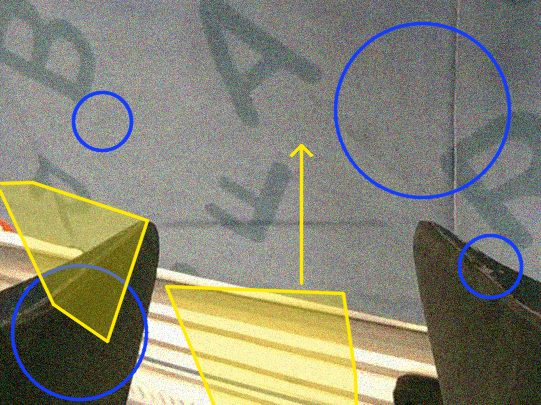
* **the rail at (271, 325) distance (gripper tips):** 193 mm
